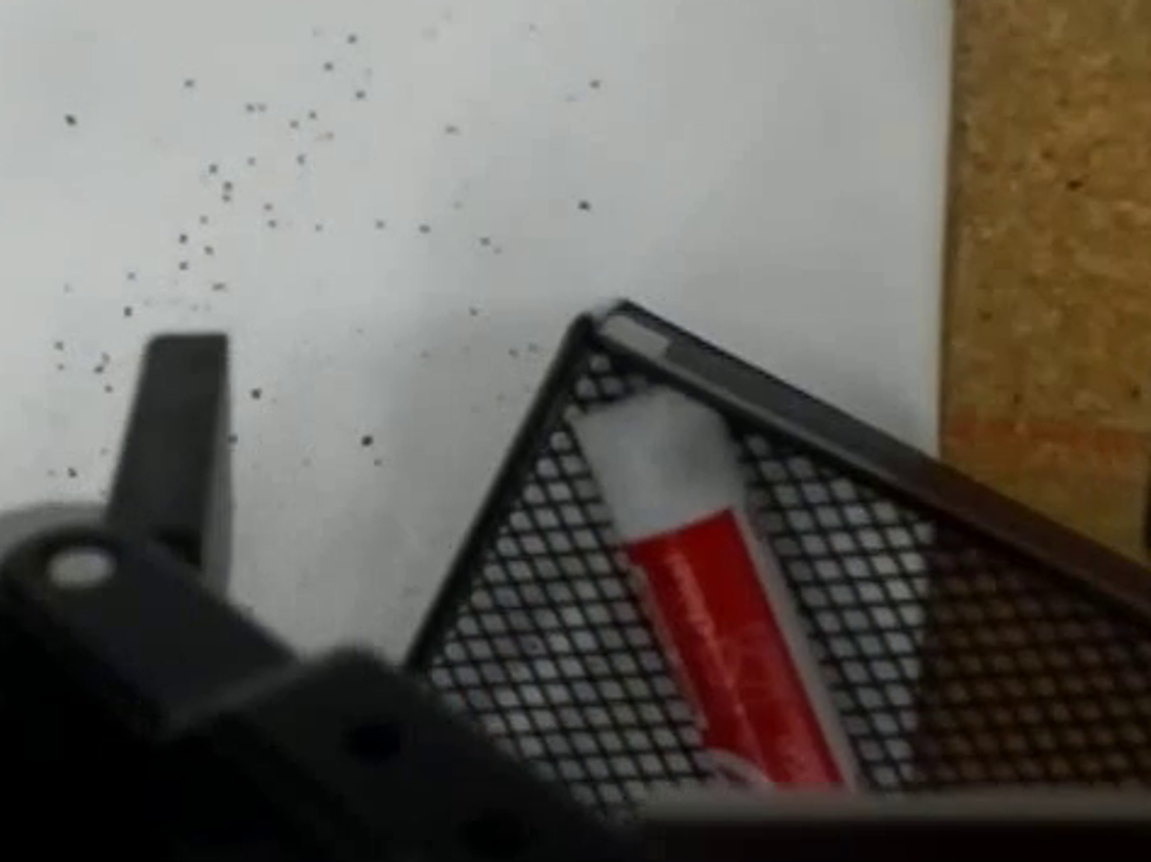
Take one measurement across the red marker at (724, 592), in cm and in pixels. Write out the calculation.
Actual size ≈ 1.6 cm
Endpoints: (654, 621), (776, 571)
Size in the image = sqrt((776 - 654)^2 + (621 - 571)^2) = 132 px
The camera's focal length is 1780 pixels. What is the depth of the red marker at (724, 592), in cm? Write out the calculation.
Depth = focal length * actual size / size in the image = 1780 * 1.6 / 132 = 21.6 cm
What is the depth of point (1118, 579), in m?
0.21
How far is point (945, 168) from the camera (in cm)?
23.9
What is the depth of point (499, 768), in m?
0.09
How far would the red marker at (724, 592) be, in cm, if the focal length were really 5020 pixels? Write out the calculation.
Depth = focal length * actual size / size in the image = 5020 * 1.6 / 132 = 60.8 cm
